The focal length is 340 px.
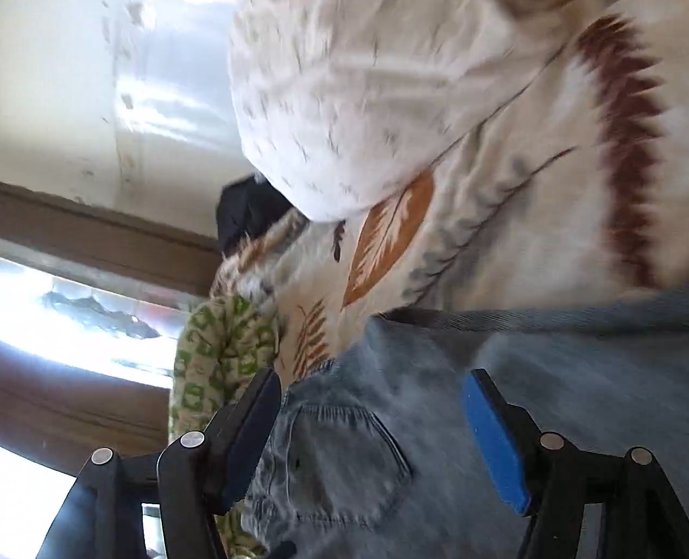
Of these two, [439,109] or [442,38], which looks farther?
[439,109]

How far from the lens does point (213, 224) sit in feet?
3.977

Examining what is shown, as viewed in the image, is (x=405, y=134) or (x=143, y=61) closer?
(x=405, y=134)

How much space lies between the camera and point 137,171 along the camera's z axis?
37.79 inches

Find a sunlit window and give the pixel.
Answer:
[43,304]

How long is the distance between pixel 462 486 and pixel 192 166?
3.504 feet

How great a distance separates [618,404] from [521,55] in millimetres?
221

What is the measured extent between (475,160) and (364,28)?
141 mm

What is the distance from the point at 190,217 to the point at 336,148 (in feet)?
3.484

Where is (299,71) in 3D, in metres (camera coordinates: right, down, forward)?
(-0.044, -0.195, 0.267)

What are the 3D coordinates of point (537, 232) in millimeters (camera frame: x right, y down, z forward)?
(116, -29, 176)

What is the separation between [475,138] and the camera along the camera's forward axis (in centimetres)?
23.8

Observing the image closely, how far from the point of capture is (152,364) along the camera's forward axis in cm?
99.6

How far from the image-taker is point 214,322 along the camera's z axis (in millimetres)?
517

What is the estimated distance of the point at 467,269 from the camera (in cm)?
22.4

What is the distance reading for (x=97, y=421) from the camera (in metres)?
0.805

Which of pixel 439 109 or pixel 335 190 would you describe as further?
pixel 335 190

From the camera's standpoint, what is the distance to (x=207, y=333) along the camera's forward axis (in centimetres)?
50.4
